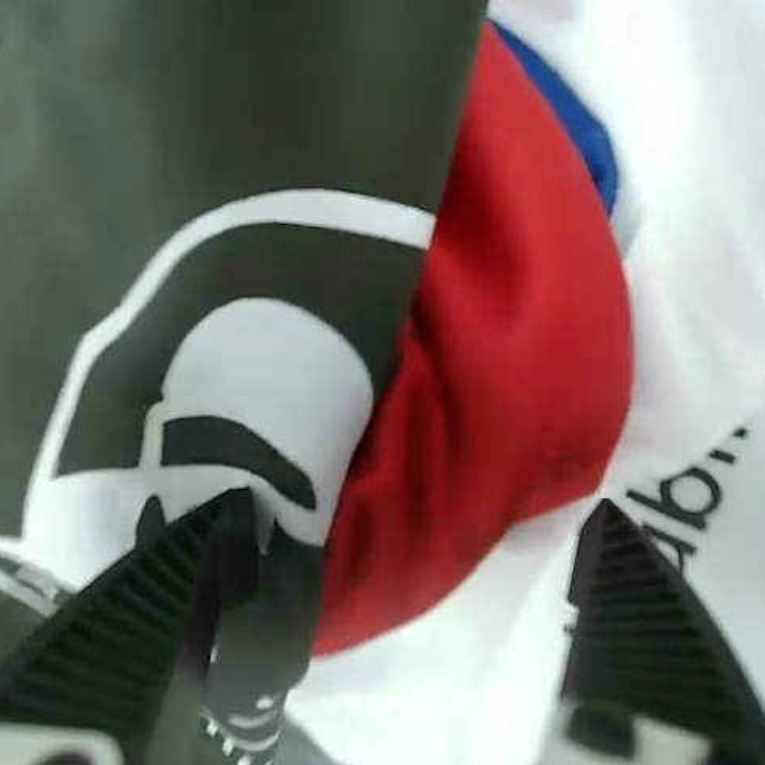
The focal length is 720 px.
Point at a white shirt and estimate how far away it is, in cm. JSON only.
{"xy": [714, 320], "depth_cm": 15.0}
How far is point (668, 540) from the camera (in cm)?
16.1
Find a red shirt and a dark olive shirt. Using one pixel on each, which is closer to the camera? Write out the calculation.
Red shirt: pixel (507, 385), depth ≈ 15.2 cm
Dark olive shirt: pixel (29, 240), depth ≈ 18.9 cm
Depths: 15.2 < 18.9
Closer: red shirt
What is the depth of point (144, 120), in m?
0.164
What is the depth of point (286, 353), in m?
0.155
